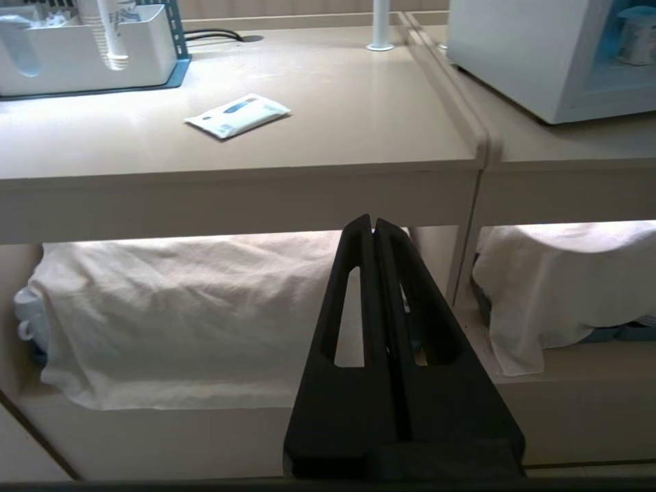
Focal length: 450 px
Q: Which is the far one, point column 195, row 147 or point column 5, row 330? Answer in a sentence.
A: Comparing point column 195, row 147 with point column 5, row 330, the object at greater depth is point column 5, row 330.
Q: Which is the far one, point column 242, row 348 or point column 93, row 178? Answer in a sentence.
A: Comparing point column 242, row 348 with point column 93, row 178, the object at greater depth is point column 242, row 348.
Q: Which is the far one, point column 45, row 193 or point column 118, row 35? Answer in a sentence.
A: Comparing point column 45, row 193 with point column 118, row 35, the object at greater depth is point column 118, row 35.
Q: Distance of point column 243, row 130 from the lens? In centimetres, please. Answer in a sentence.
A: From the viewpoint of this photo, point column 243, row 130 is 61.6cm away.
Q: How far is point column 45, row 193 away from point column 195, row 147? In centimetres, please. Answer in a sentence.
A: distance from point column 45, row 193 to point column 195, row 147 is roughly 18.7cm
